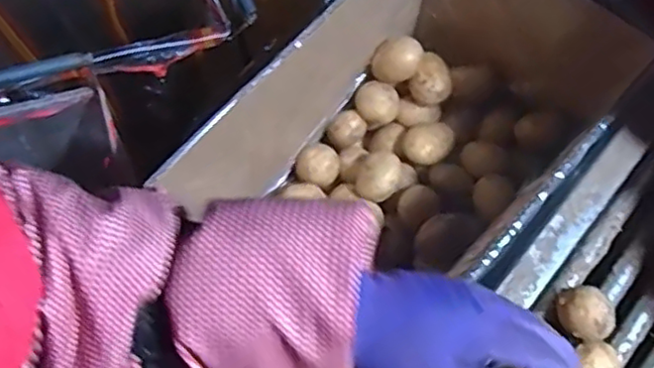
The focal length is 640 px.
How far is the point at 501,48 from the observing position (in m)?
0.713

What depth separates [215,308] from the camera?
0.328m

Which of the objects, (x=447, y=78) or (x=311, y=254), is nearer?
(x=311, y=254)

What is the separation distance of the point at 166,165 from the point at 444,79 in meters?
0.347

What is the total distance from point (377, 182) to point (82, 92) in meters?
0.324

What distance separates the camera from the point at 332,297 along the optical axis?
32.3 centimetres

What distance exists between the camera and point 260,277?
32.9 centimetres

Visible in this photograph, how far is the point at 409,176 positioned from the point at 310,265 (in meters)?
0.416

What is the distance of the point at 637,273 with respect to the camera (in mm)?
545

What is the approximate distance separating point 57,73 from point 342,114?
1.006 feet

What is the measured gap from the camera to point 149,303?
0.340 m

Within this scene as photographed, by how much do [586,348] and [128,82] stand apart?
21.78 inches

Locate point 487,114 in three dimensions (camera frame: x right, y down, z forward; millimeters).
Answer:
(187, -80, 754)

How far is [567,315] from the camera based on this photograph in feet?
1.628

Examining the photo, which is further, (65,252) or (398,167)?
(398,167)

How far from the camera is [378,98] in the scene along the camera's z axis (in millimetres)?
714

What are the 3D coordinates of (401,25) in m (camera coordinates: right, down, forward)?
(0.085, -0.180, 0.740)

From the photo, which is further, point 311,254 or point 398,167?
point 398,167

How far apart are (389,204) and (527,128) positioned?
177 millimetres

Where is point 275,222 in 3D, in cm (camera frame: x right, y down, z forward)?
(-2.8, 2.1, 34.3)

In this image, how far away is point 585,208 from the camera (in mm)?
504
